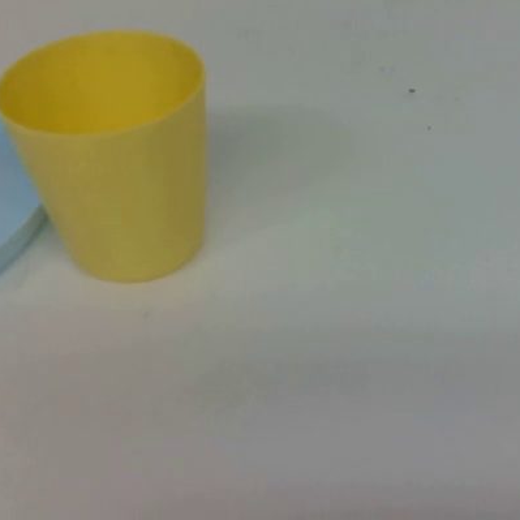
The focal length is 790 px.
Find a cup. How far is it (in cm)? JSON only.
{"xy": [108, 155], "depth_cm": 26.9}
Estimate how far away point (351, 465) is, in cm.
25.1
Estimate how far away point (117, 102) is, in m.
0.34
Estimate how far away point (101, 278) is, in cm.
31.7
